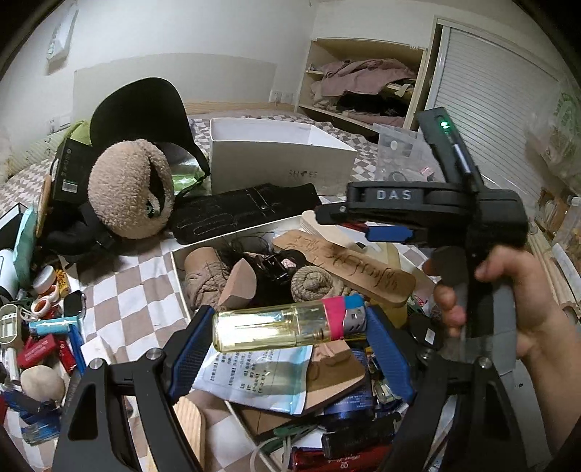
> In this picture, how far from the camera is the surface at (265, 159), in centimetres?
around 38.9 cm
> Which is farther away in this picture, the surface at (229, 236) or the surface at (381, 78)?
the surface at (381, 78)
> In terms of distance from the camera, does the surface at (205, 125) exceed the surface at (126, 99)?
yep
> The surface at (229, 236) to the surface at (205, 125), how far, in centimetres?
around 83.8 cm
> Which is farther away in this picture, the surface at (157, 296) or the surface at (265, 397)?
the surface at (157, 296)
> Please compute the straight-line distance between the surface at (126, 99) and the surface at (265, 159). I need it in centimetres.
around 27.9 cm
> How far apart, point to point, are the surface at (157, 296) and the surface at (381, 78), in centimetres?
around 126.0 cm
